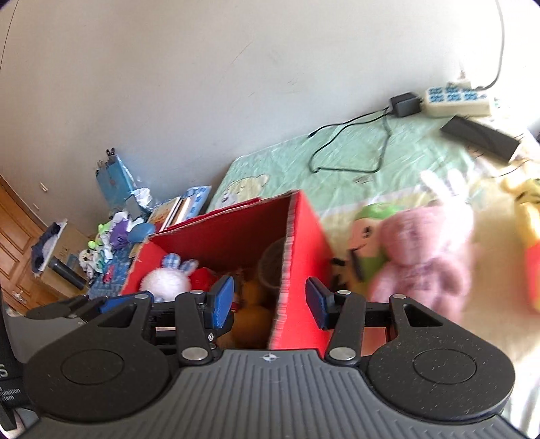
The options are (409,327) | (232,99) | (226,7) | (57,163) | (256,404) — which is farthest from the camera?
(57,163)

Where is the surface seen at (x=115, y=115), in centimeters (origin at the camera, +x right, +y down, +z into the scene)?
(-55.2, -36.6, 71.7)

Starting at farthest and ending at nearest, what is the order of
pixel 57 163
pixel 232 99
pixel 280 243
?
pixel 57 163, pixel 232 99, pixel 280 243

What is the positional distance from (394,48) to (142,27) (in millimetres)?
645

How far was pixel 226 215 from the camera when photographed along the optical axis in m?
0.33

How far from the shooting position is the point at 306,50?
1.587 ft

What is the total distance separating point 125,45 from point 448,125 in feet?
2.78

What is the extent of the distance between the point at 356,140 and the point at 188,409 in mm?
564

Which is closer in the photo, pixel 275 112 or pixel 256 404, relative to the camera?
pixel 256 404

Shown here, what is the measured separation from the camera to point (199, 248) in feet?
1.30

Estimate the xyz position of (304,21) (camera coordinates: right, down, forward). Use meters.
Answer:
(0.074, -0.437, 0.429)

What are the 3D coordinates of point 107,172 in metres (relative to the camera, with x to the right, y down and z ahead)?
(-0.675, -0.195, 0.874)

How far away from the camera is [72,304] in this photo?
0.15 meters

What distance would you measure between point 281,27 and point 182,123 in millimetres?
417

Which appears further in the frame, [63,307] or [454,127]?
[454,127]

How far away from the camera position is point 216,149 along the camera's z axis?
0.76m

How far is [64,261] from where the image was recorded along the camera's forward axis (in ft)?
3.13

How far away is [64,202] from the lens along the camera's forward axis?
1.28m

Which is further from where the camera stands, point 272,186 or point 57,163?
point 57,163

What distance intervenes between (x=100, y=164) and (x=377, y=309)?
1.19m

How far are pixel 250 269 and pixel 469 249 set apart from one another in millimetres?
315

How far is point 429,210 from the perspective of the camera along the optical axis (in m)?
0.20

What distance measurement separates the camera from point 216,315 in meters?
0.10
